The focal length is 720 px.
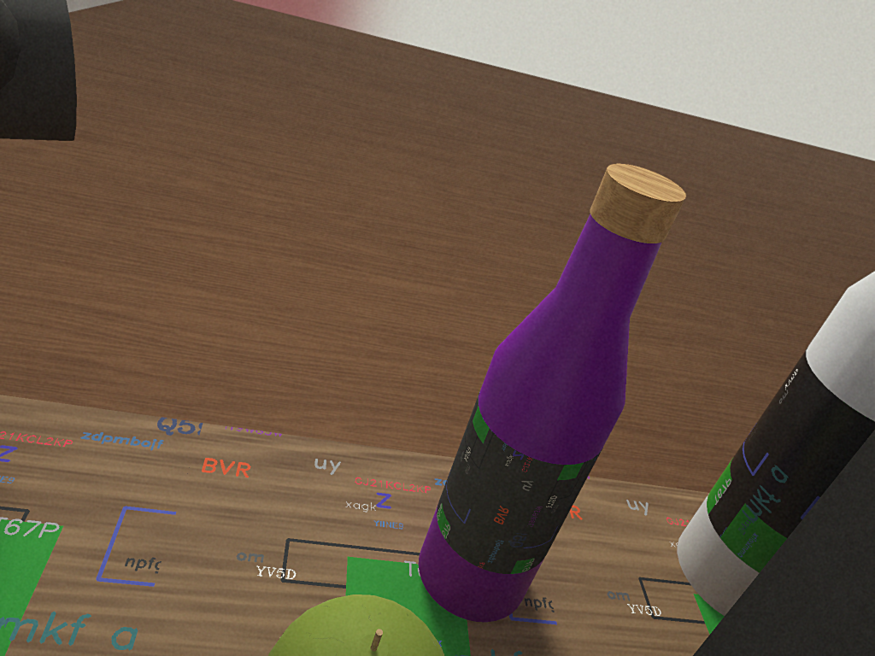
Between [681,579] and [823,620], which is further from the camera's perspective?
[681,579]

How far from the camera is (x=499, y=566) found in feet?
1.108

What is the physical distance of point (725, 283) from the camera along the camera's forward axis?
8.471ft

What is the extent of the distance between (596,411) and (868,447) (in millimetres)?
114

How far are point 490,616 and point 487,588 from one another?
0.079 ft

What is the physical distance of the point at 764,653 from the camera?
0.211m

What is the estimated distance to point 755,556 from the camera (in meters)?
0.382

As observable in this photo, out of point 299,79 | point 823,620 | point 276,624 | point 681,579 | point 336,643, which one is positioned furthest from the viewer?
point 299,79

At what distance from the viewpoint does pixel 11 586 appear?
1.042ft

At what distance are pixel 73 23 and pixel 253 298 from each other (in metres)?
2.116

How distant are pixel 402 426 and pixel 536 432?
1257mm

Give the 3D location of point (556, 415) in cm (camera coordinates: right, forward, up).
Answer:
(4.8, 28.6, -3.5)

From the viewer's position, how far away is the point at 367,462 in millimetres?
433

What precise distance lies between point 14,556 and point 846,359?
1.290ft

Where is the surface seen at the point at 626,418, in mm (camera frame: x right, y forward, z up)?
(465, 1759, -223)

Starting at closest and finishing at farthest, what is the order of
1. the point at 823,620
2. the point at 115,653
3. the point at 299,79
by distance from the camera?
the point at 823,620 < the point at 115,653 < the point at 299,79

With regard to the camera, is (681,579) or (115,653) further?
(681,579)

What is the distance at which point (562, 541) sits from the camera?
1.379ft

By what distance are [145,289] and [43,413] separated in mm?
1383

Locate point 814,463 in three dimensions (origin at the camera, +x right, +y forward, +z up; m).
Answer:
(0.183, 0.347, -0.066)

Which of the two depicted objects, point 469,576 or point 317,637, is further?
point 469,576

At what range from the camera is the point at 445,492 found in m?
0.350

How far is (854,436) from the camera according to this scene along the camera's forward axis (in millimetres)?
331
